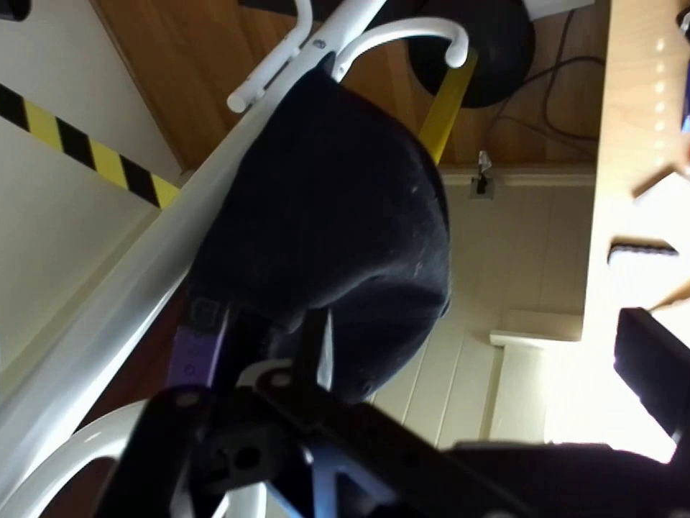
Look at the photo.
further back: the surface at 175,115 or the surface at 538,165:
The surface at 175,115
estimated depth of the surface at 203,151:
7.4 feet
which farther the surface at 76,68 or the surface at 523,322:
The surface at 76,68
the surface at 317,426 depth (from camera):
0.3 feet
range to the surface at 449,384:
5.1 feet
